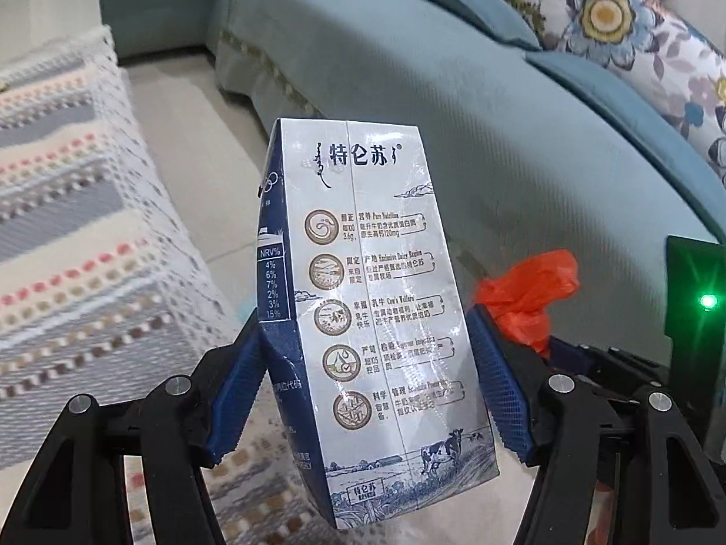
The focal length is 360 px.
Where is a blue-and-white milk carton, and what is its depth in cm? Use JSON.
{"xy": [366, 341], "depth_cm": 9.9}
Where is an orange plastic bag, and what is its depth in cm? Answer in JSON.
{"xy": [517, 299], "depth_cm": 23.1}
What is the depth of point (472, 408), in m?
0.10
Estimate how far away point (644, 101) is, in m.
0.66
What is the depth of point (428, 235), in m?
0.12
